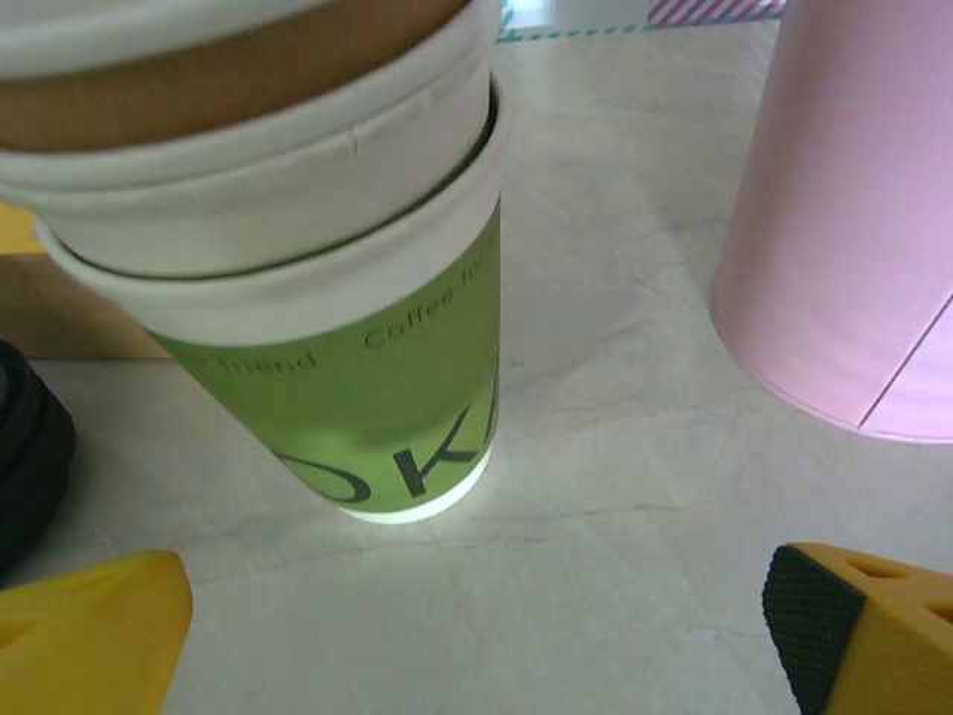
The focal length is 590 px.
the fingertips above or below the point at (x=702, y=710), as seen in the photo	above
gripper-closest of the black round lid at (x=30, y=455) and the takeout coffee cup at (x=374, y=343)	the takeout coffee cup
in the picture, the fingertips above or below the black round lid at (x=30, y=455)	below
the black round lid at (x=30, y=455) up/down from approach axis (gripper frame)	down: 0.028 m
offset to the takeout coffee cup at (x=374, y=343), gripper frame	left: 0.018 m, up: 0.030 m, forward: 0.025 m
